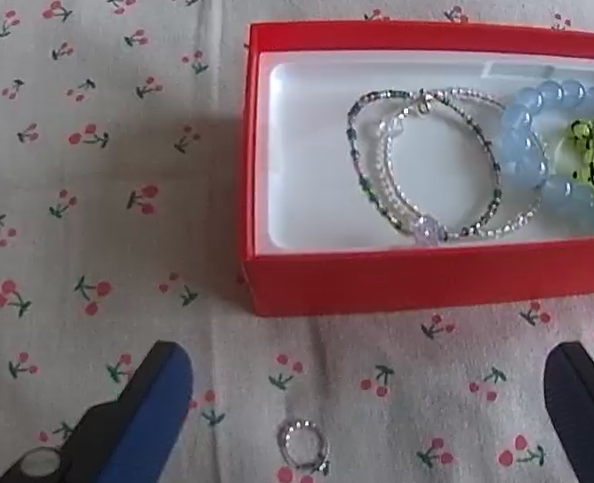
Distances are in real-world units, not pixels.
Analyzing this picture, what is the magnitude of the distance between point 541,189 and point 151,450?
14.8 centimetres

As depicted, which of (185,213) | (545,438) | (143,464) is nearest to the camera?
(143,464)

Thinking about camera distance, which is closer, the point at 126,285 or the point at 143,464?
the point at 143,464

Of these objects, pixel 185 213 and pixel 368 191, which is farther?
pixel 185 213

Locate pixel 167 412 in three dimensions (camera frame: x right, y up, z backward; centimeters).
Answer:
(-2.7, -3.4, -10.5)

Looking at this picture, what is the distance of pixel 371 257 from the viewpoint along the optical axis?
15.0cm

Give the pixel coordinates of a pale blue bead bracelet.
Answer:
(521,147)

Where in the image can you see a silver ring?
(307, 445)

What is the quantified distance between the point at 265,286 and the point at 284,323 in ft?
0.11

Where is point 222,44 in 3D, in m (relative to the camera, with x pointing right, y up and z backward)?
(-0.036, 0.091, -0.242)

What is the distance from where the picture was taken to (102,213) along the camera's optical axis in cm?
20.7

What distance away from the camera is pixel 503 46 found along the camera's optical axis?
193 mm

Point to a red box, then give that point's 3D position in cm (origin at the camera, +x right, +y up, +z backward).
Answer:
(475, 269), at (5.4, -0.9, -16.2)

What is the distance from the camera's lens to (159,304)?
0.638ft

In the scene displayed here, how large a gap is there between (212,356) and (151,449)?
0.305 feet

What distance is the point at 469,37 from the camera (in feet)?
0.62

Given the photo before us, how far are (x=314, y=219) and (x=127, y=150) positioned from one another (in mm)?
92

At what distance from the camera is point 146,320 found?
0.19 metres

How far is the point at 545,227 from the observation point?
17.2cm

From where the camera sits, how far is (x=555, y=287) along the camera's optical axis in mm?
185
